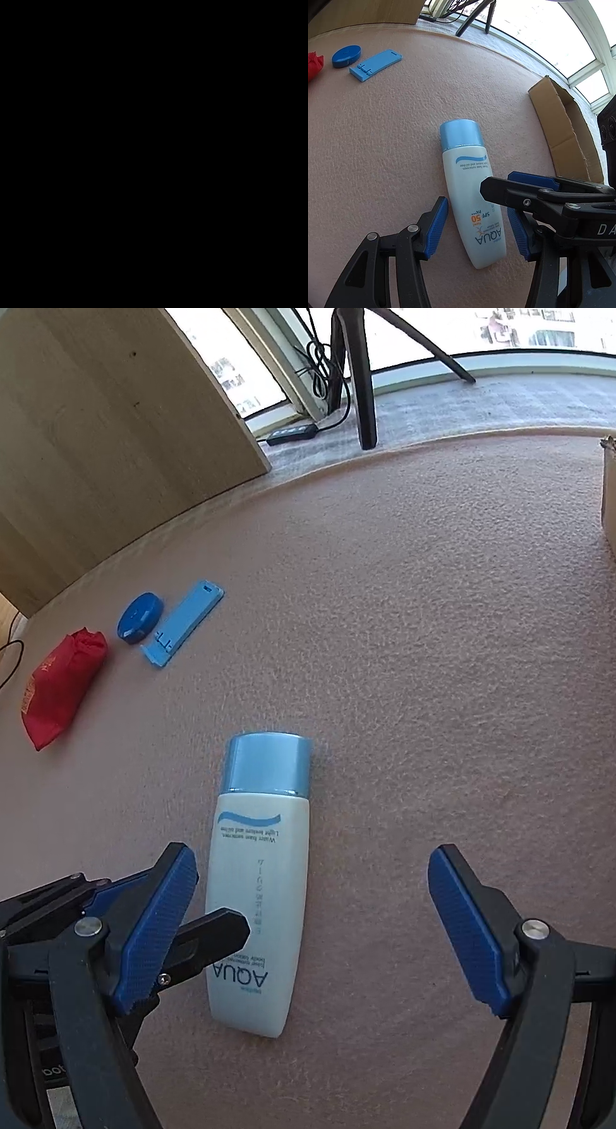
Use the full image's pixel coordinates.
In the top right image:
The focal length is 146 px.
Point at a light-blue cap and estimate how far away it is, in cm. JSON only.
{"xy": [461, 135], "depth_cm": 12.9}
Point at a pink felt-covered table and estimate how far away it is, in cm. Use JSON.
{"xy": [382, 142], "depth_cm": 11.6}
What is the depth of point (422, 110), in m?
0.149
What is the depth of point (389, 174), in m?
0.111
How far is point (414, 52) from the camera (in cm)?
17.3
